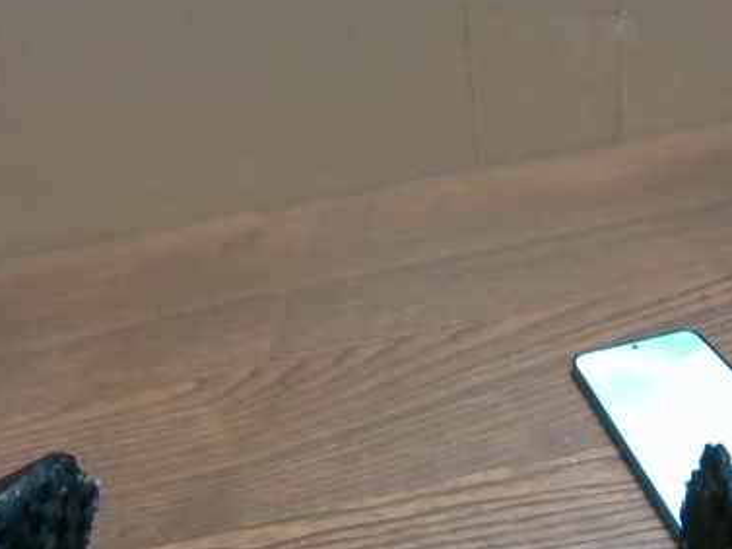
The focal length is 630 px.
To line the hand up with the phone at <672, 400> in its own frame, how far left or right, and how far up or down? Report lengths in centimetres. 14.1 to the right, 12.9 down
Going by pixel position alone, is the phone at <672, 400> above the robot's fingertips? yes
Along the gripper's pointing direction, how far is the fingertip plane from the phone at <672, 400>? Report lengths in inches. 7.3
